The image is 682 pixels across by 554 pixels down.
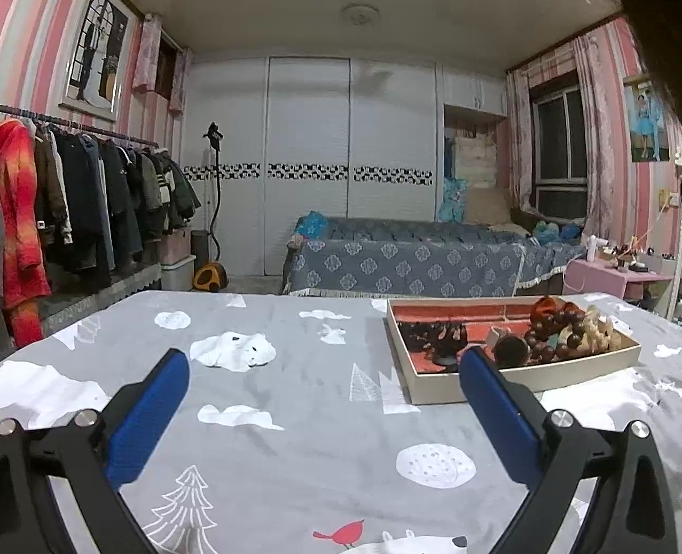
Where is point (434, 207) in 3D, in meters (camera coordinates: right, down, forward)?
(1.091, -0.792, 3.627)

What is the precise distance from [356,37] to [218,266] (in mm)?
2854

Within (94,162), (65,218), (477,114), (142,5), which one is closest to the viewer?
(65,218)

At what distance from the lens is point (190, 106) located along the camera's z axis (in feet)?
10.281

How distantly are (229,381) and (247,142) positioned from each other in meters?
3.514

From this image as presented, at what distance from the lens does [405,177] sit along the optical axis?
3.533 metres

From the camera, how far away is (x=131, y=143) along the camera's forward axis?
190.9 centimetres

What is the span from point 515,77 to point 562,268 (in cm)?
256.9

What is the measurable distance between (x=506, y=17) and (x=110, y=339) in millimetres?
3453

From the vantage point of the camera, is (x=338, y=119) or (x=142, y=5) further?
(x=338, y=119)

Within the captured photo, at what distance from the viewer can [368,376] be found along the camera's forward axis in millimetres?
359

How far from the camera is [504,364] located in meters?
0.349

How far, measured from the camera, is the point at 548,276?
1739 millimetres

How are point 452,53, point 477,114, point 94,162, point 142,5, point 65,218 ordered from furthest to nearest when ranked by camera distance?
point 477,114
point 452,53
point 142,5
point 94,162
point 65,218

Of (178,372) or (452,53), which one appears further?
(452,53)

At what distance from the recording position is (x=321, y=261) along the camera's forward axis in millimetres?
1610

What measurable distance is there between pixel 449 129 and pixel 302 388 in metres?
4.049

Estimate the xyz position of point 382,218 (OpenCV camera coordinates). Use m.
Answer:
(0.462, -0.645, 3.614)

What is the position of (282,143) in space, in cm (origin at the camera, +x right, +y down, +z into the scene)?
(-63.0, -145.4, 335.6)

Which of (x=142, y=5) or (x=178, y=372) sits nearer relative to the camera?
(x=178, y=372)

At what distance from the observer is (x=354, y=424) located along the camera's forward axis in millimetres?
272

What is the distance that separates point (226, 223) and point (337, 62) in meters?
2.244

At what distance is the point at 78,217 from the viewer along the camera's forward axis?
1144mm
